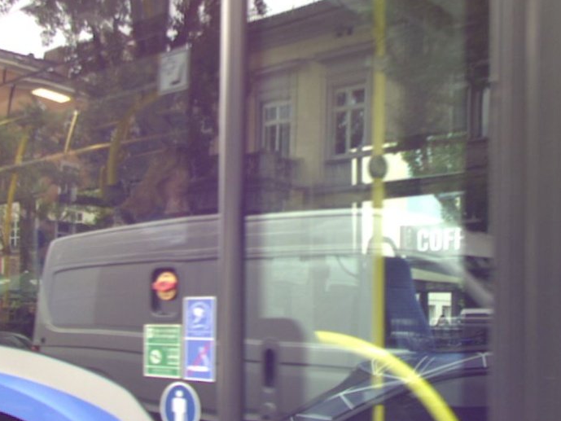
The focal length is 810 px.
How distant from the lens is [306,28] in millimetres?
1607

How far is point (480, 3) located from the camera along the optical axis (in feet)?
5.17

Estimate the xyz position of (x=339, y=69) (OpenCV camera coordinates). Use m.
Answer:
(0.12, -0.29, 1.77)

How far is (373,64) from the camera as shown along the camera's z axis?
1610 millimetres

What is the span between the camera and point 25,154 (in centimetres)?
577

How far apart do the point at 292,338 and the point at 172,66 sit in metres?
0.87

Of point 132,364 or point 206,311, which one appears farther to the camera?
point 132,364

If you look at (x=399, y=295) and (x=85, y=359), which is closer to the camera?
(x=399, y=295)

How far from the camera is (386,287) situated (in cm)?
157

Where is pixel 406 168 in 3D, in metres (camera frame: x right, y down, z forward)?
(0.22, -0.07, 1.45)

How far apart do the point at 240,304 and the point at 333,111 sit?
473 millimetres

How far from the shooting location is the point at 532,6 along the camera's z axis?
159 cm

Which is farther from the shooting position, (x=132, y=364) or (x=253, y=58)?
(x=132, y=364)

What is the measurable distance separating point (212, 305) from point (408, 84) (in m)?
0.69

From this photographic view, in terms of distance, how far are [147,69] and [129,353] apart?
392 cm

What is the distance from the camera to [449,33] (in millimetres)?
1553

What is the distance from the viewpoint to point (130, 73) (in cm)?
212

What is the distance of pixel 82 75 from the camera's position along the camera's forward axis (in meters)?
2.10

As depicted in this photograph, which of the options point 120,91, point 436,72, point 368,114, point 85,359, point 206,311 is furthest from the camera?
point 85,359

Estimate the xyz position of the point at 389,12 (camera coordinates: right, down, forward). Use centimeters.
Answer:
(21, -37, 168)

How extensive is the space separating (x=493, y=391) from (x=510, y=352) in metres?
0.22

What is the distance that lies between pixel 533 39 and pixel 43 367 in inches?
180

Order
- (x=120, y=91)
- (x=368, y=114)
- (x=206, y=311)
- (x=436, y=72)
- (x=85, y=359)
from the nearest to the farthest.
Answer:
(x=436, y=72), (x=368, y=114), (x=206, y=311), (x=120, y=91), (x=85, y=359)
